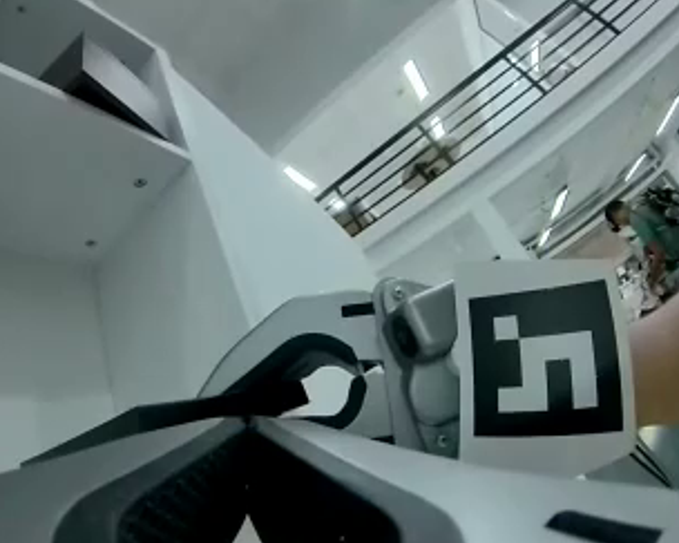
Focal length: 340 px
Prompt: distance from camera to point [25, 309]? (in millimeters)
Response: about 296 mm

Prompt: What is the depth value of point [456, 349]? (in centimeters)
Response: about 15.5 cm

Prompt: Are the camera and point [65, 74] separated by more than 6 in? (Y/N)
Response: Y

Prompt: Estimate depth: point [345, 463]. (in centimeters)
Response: about 7.8 cm

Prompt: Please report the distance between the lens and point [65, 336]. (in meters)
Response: about 0.334 m

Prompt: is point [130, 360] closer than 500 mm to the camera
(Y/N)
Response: Y

